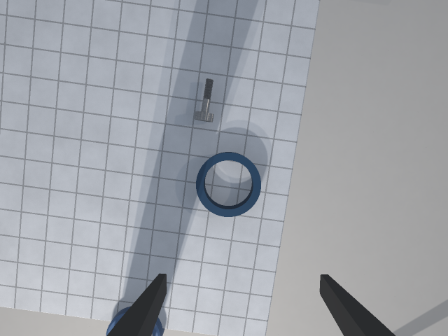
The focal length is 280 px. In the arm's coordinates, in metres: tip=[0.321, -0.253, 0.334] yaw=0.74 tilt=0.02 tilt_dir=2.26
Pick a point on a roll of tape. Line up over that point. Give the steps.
Roll of tape: at (228, 209)
Where the gripper would land: (232, 192)
Gap right in the picture ≈ -0.005 m
Gap up in the picture ≈ -0.022 m
Picture right, in the arm's axes = (cos(yaw), sin(yaw)) = (cos(0.74), sin(0.74)) = (0.738, 0.674)
Picture up, in the arm's axes = (-sin(yaw), cos(yaw)) = (-0.674, 0.738)
Move = gap right × picture right + gap up × picture up = -0.005 × (0.738, 0.674) + (-0.022) × (-0.674, 0.738) = (0.011, -0.020) m
Target = tip + move = (0.321, -0.253) + (0.011, -0.020) = (0.332, -0.273) m
Length of the move = √(0.011² + (-0.020)²) = 0.023 m
Lined up before the move (within 0.02 m)? 0.023 ≥ 0.02, so no
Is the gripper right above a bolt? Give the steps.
Bolt: at (206, 103)
Where the gripper would land: (232, 192)
Gap right in the picture ≈ -0.039 m
Gap up in the picture ≈ 0.138 m
Picture right, in the arm's axes = (cos(yaw), sin(yaw)) = (cos(0.74), sin(0.74)) = (0.738, 0.674)
Picture up, in the arm's axes = (-sin(yaw), cos(yaw)) = (-0.674, 0.738)
Move = gap right × picture right + gap up × picture up = -0.039 × (0.738, 0.674) + 0.138 × (-0.674, 0.738) = (-0.122, 0.076) m
Target = tip + move = (0.321, -0.253) + (-0.122, 0.076) = (0.199, -0.177) m
Length of the move = √((-0.122)² + 0.076²) = 0.144 m
Lined up (within 0.02 m)? 0.144 ≥ 0.02, so no
